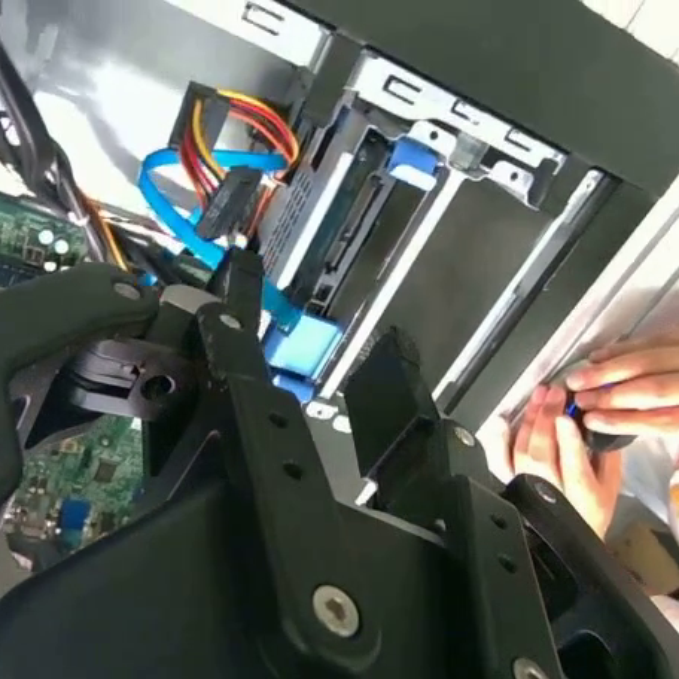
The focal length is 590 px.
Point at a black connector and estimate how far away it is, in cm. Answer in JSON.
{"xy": [225, 212], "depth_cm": 17.7}
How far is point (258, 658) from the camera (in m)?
0.06
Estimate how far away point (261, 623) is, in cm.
6.2
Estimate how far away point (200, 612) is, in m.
0.06
